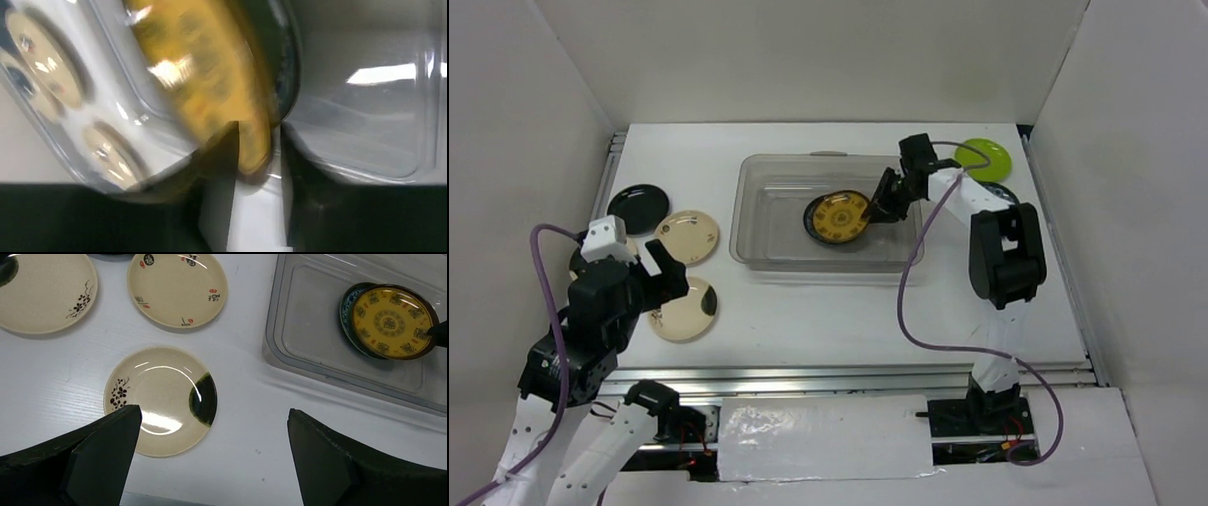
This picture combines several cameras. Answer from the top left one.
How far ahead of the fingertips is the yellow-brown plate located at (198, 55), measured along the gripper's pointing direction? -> 1.9 in
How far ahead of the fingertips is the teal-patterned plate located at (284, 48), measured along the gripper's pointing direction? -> 1.6 in
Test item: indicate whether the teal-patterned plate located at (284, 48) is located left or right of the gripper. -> right
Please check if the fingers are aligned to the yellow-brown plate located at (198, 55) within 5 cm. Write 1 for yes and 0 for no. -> 1
